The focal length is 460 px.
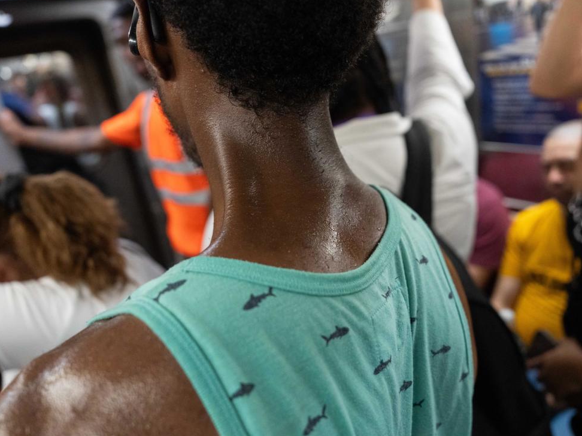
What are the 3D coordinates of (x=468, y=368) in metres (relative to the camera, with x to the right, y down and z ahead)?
(0.29, 0.25, 0.74)

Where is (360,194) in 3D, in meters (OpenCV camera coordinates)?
(0.10, -0.03, 0.62)

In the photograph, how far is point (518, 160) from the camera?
2.65 m

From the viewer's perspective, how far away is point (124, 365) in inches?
17.2

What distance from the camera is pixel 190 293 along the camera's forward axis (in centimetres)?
46

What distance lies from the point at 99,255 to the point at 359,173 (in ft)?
2.42

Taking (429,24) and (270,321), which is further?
(429,24)

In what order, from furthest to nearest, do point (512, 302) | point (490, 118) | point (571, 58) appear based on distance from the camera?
point (490, 118), point (512, 302), point (571, 58)

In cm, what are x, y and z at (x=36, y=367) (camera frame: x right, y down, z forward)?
(-25, 15, 47)

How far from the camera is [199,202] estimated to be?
2023 millimetres

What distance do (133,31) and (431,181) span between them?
787 millimetres

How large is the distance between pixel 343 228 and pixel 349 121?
0.59 metres

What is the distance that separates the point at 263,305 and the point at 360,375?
0.15 m

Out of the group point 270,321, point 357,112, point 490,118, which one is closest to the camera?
point 270,321

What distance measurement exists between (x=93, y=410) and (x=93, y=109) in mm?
2987

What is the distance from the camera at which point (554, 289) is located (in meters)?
1.99

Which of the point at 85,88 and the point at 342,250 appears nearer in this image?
the point at 342,250

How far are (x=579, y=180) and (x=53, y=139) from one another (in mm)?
2541

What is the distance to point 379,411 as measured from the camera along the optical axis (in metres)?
0.55

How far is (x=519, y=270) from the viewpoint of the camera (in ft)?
7.20

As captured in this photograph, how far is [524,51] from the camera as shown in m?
2.33

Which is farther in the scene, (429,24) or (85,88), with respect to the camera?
(85,88)

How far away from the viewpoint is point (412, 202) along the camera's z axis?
1.10 meters
